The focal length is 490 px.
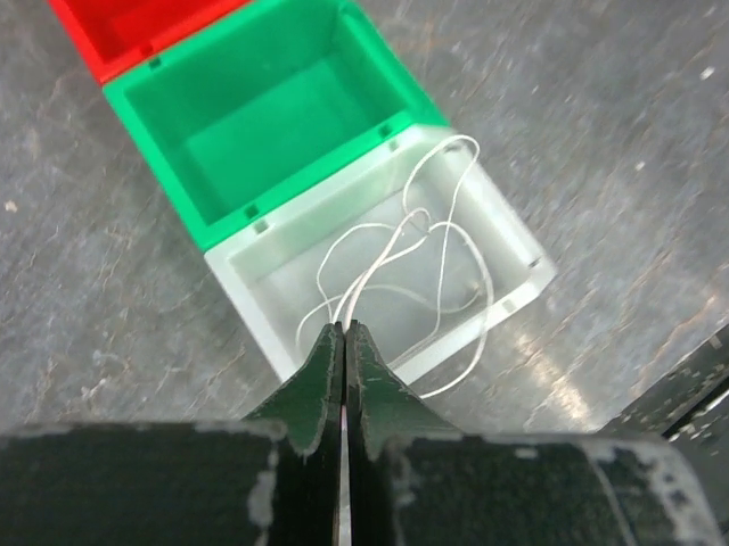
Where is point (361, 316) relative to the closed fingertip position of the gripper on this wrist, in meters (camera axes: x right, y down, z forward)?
(0.004, 0.011, 0.192)

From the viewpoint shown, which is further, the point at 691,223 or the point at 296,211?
the point at 691,223

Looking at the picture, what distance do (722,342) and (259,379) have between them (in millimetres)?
325

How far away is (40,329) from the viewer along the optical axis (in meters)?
0.34

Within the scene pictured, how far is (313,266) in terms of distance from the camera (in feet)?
1.13

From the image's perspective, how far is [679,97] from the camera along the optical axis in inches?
14.99

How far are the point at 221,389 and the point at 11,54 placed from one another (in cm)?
31.0

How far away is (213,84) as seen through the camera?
1.066 ft

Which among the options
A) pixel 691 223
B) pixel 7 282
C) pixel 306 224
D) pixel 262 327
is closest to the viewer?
pixel 262 327

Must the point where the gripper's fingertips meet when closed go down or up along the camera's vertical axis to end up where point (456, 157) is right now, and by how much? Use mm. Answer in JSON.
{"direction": "up", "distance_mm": 95}

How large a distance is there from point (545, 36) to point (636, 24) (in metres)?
0.07

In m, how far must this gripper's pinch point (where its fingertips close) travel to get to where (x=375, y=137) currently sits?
0.17

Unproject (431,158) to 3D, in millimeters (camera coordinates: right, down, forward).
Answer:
(43, -75, 322)

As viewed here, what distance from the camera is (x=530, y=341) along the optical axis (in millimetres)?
344

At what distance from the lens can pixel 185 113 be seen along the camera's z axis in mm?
332

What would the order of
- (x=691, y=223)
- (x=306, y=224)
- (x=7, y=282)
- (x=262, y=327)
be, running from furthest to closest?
(x=691, y=223)
(x=7, y=282)
(x=306, y=224)
(x=262, y=327)

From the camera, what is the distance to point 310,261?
346 millimetres

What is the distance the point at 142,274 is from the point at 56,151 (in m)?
0.12

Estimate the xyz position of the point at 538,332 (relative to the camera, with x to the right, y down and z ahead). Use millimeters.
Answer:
(121, 42, 345)

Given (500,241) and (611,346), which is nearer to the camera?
(500,241)

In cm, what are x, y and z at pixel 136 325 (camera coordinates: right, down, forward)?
(-15.9, 3.7, 33.7)

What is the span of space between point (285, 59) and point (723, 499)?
1.381 feet

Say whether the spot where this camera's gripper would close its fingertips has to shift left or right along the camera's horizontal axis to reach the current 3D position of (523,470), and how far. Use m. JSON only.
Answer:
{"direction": "right", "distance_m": 0.016}

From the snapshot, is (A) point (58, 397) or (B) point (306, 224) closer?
(B) point (306, 224)

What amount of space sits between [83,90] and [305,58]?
173 millimetres

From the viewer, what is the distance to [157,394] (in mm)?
329

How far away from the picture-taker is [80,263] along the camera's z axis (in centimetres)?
34.4
